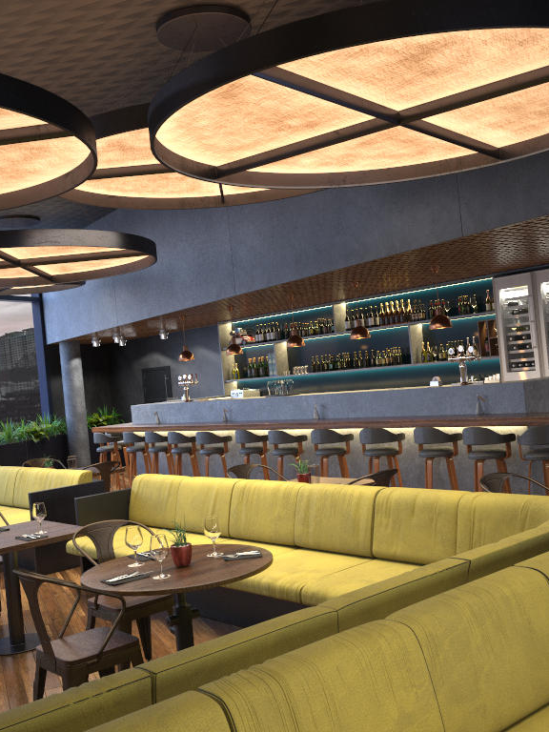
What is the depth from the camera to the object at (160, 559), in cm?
422.4
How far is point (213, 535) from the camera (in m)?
4.583
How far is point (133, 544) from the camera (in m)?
4.514
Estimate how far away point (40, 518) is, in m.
5.876
